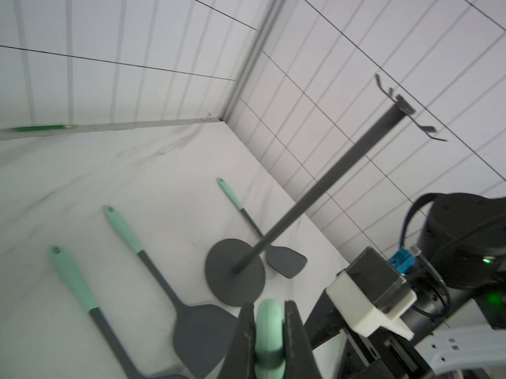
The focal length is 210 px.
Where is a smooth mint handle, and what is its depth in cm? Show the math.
Position in the image: (66, 265)
Edges: (54, 246), (90, 310)
Apparent size = √((90 - 54)² + (310 - 246)²) = 73 px
Actual size ≈ 10.5 cm
Distance from the camera = focal length · actual size / apparent size = 210 · 10.5 / 73 = 30.2 cm
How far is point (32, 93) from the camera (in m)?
0.39
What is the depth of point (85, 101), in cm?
46.4
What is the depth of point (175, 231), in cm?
43.5
